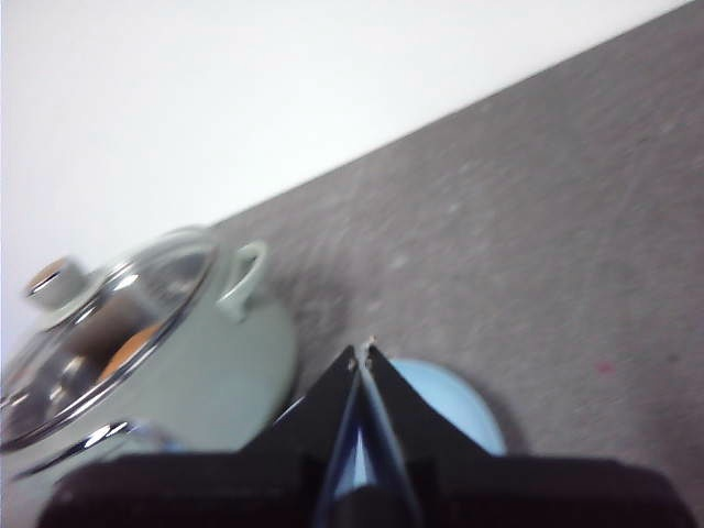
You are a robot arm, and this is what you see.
How far back from the lens is the surface at [191, 333]? Give it in inches. Just the number. -> 13.6
How far back from the lens is the surface at [196, 97]? Give it in inches. Just the number. -> 30.3
How far back from the lens is the surface at [284, 86]? Give it in inches. Just the number. -> 29.2
How far back from the lens is the surface at [503, 65]? Give it in inches. Just the number. -> 26.9
